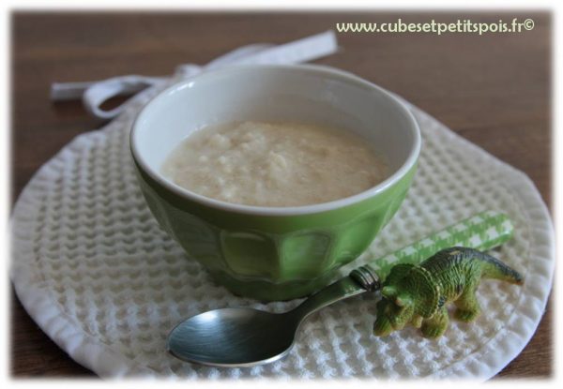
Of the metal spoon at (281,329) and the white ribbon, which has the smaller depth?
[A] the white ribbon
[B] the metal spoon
[B] the metal spoon

